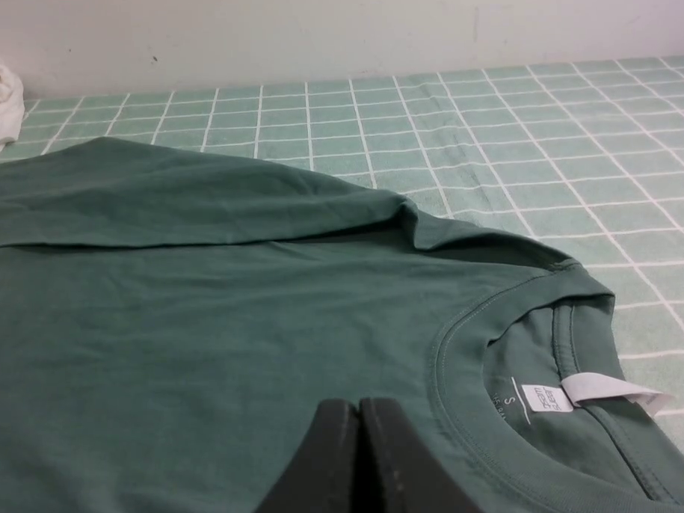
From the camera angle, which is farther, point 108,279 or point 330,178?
point 330,178

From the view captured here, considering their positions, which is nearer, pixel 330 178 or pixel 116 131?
pixel 330 178

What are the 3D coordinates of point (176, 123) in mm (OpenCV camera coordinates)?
(-164, -132, 675)

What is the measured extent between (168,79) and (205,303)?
0.431m

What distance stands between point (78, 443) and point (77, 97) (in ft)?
1.755

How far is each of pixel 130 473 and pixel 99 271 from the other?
0.179m

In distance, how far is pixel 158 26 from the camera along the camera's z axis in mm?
726

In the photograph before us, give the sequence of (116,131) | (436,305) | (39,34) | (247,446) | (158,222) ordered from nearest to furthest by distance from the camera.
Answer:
(247,446), (436,305), (158,222), (116,131), (39,34)

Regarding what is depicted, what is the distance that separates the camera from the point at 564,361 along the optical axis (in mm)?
350

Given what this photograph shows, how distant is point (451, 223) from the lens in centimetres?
45.8

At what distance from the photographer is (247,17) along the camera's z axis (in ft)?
2.377

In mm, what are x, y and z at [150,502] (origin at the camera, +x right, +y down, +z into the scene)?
(-82, 106, 288)

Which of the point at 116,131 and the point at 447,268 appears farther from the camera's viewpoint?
the point at 116,131

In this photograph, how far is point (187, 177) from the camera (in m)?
0.511

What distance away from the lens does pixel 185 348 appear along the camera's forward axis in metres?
0.374

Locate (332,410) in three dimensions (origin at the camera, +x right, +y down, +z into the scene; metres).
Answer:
(-0.002, 0.025, 0.109)

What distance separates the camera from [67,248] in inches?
18.50

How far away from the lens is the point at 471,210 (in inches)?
19.48

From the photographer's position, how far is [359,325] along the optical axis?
387mm

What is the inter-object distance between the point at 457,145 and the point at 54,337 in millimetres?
366

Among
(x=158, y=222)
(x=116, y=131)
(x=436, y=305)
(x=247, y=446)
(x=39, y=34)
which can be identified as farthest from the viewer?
(x=39, y=34)

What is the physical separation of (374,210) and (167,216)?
0.152 m

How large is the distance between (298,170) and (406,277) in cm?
14.1
